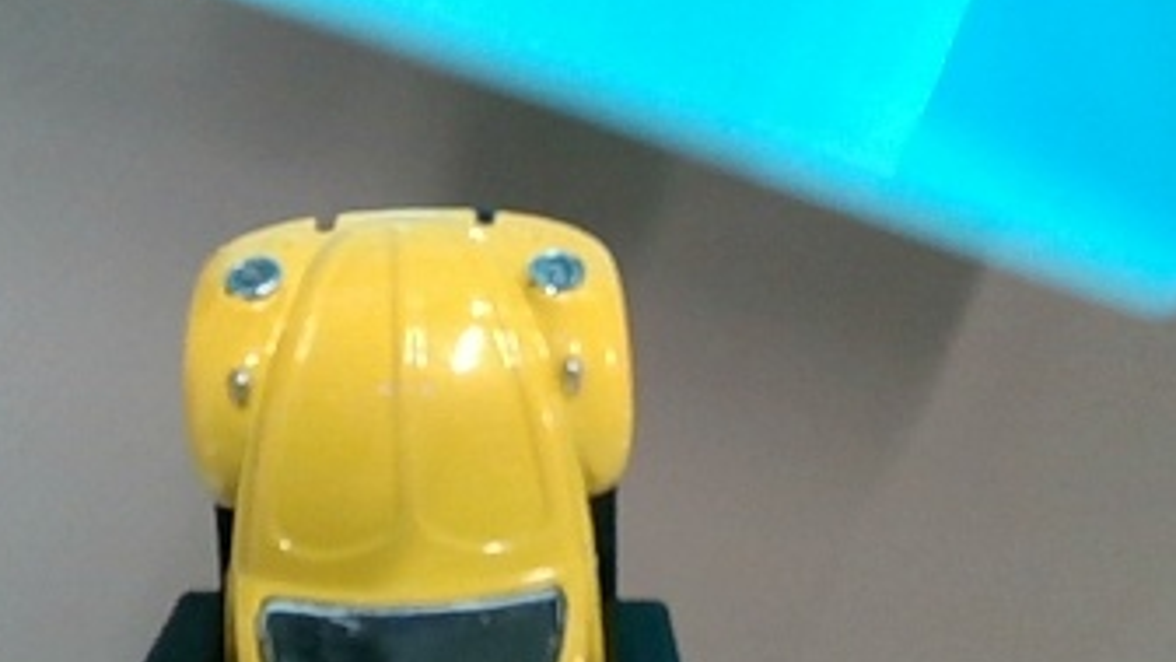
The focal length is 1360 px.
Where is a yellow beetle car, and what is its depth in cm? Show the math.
Location: (407, 376)
Edges: (225, 612), (600, 612)
Apparent size = 600 - 225 = 375 px
Actual size ≈ 3.7 cm
Distance = focal length · actual size / apparent size = 1360 · 3.7 / 375 = 13.4 cm
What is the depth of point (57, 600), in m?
0.318
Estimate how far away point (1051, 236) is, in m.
0.274
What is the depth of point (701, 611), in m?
0.365
